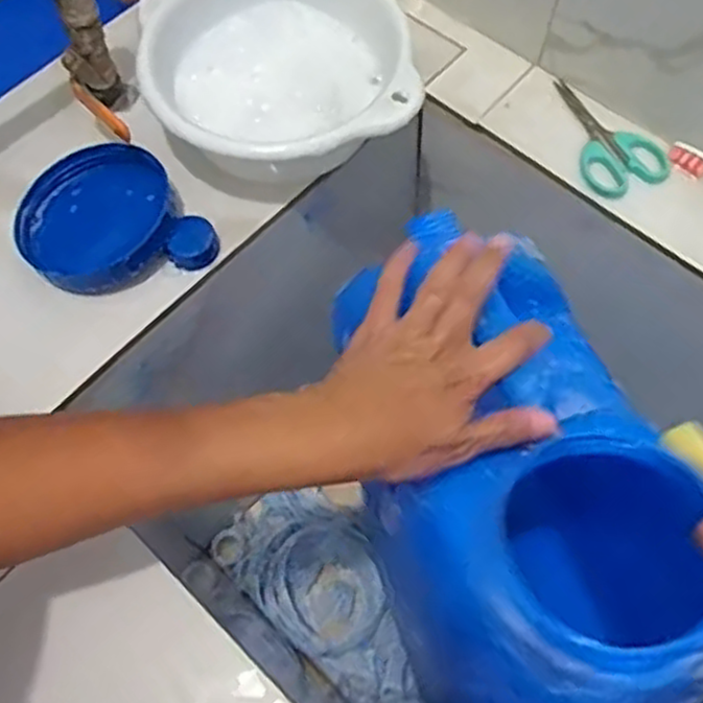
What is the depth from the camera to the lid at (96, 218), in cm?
59.5
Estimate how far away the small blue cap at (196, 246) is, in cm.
59.1
